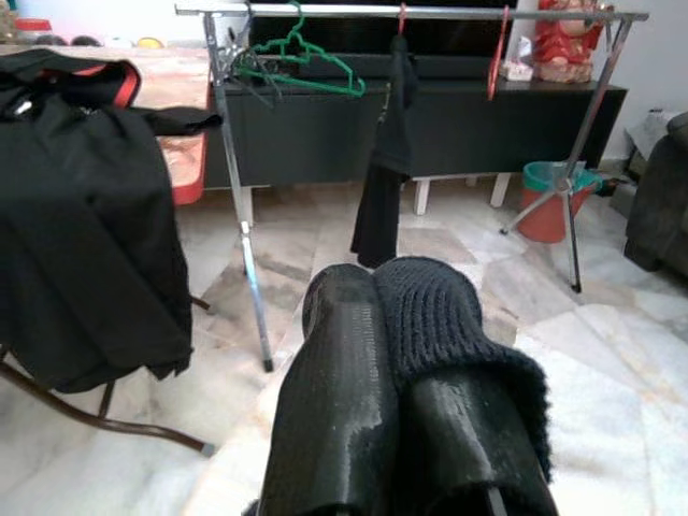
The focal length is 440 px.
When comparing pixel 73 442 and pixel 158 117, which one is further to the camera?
pixel 73 442

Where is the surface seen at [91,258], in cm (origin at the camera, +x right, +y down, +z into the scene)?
(-20.3, 0.2, 34.4)

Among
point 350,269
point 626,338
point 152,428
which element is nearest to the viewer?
point 350,269

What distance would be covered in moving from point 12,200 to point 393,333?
35.8 centimetres

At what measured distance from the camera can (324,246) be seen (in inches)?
62.07

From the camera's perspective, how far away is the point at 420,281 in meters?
0.076

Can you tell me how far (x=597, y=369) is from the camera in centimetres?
114.2

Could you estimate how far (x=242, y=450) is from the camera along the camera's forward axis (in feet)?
2.963

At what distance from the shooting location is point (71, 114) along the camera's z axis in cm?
42.9

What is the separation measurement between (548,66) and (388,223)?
1.074 m

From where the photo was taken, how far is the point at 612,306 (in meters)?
1.362

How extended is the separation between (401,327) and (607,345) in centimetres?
137.7

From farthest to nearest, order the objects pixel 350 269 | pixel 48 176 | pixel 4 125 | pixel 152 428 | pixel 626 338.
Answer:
pixel 626 338 → pixel 152 428 → pixel 4 125 → pixel 48 176 → pixel 350 269

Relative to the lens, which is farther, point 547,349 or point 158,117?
point 547,349

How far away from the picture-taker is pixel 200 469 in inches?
34.07

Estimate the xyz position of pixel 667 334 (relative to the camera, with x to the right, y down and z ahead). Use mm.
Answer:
(928, 231, 1266)

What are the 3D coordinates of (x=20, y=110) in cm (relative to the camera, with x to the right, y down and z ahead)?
(-33.2, -14.7, 43.9)

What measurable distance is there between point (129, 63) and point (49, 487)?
79.9cm

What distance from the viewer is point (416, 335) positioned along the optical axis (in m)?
0.065

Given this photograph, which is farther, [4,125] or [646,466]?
[646,466]

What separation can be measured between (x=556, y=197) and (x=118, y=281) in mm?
1511

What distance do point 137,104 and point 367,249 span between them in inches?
29.89

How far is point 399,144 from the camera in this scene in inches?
39.88
